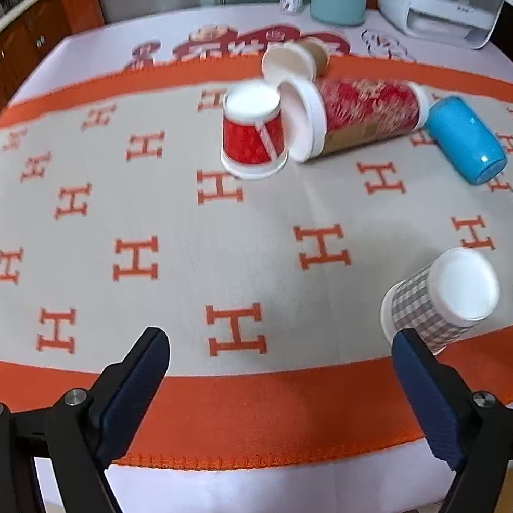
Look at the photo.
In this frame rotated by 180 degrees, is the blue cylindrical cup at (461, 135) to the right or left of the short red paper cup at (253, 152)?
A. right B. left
B

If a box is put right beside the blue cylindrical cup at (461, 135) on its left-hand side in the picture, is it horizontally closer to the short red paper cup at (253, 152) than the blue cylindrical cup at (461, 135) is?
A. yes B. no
A

